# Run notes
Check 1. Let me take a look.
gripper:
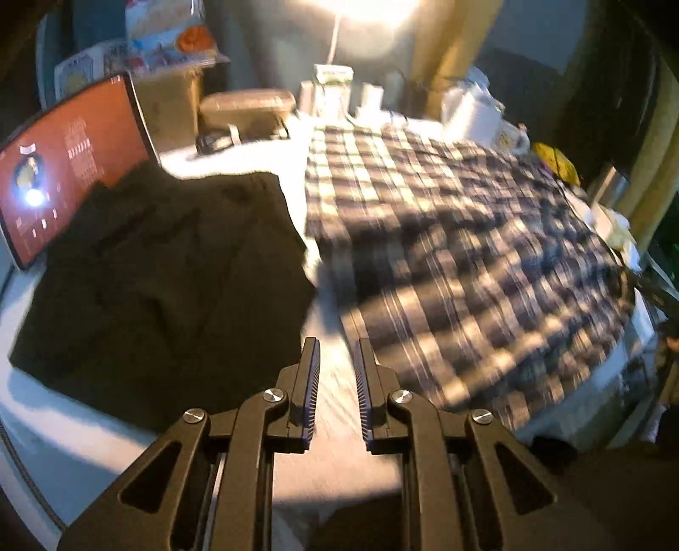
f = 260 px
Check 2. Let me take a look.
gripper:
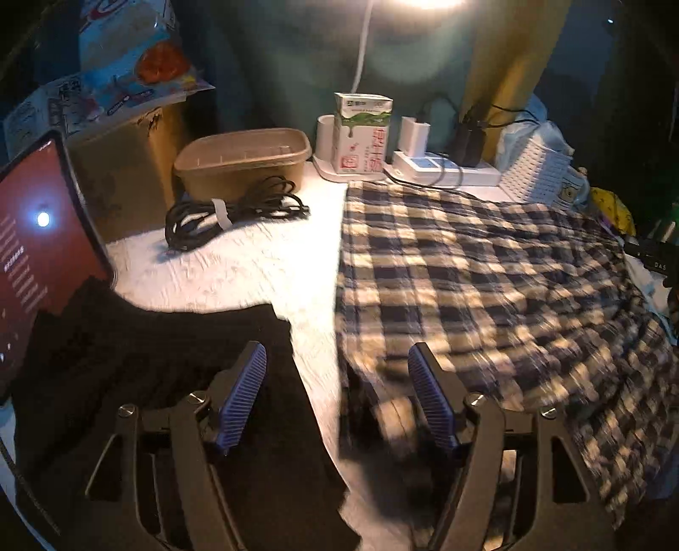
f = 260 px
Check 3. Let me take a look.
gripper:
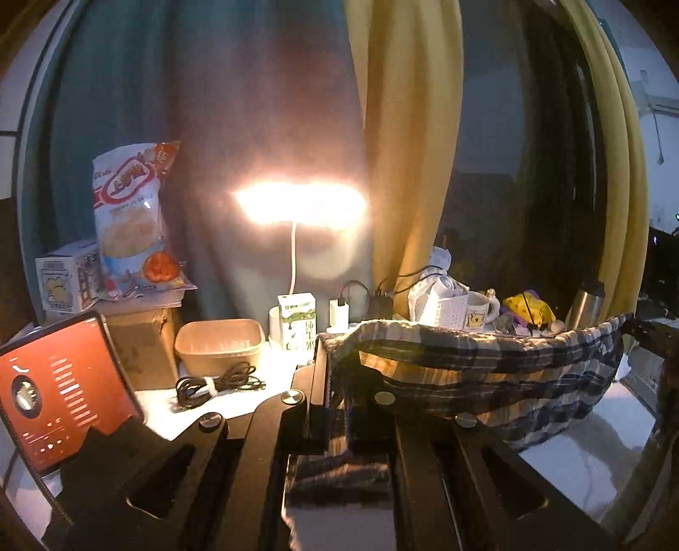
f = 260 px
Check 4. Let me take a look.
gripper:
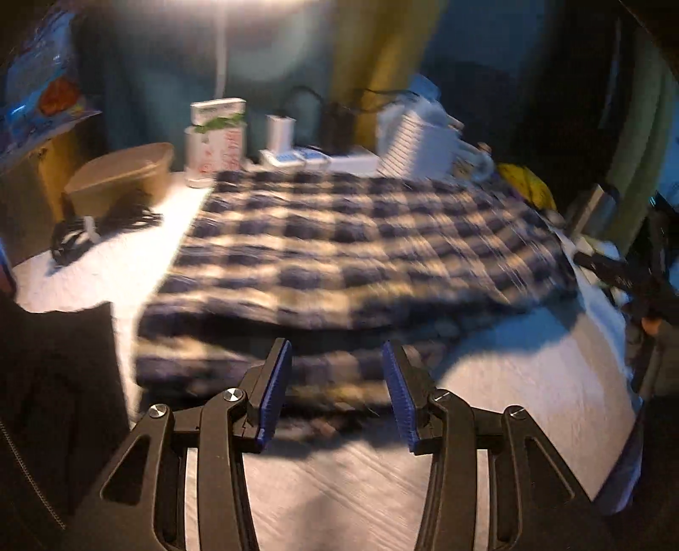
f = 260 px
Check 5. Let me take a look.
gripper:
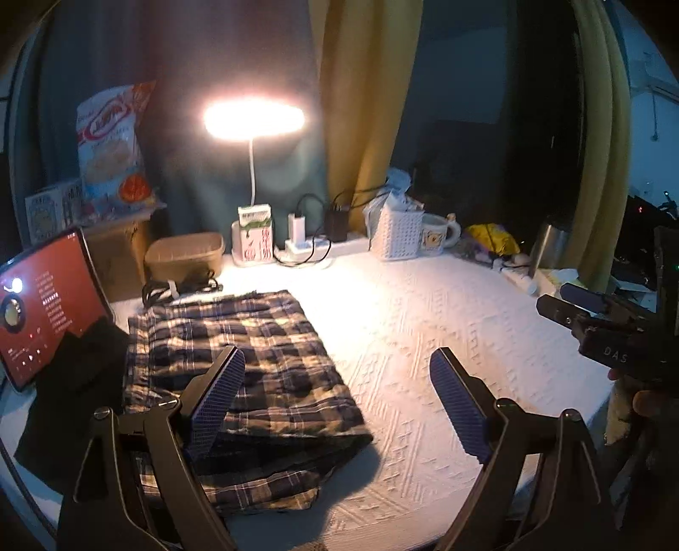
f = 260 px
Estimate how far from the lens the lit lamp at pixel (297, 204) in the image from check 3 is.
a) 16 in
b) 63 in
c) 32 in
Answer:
a
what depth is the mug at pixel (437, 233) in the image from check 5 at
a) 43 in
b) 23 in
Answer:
b
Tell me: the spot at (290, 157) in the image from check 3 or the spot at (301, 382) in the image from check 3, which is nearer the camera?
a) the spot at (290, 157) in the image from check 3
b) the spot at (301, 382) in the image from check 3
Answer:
b
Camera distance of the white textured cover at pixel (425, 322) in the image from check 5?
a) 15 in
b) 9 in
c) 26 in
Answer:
a
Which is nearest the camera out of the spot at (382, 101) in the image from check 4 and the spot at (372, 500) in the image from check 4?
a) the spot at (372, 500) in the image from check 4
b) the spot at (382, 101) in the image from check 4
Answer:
a
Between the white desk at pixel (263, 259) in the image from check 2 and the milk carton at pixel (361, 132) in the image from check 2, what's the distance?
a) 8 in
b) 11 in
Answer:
a
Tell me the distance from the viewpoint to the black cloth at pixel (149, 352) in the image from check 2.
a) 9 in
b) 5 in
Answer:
b
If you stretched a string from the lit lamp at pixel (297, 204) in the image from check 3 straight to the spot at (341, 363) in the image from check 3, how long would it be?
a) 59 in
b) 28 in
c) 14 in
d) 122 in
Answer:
c
